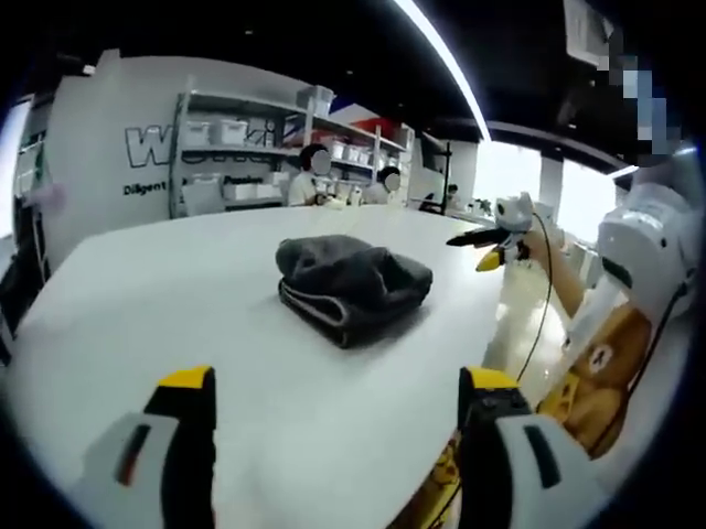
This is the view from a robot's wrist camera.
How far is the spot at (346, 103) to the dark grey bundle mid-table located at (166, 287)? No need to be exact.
452 centimeters
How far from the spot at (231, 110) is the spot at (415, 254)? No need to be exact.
278 centimeters
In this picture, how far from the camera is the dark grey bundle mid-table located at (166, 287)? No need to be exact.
31 centimeters
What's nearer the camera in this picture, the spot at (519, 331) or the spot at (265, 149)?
the spot at (519, 331)
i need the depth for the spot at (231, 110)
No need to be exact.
205 centimeters
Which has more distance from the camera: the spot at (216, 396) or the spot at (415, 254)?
the spot at (415, 254)
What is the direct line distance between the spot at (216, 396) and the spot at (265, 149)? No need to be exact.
248 centimeters
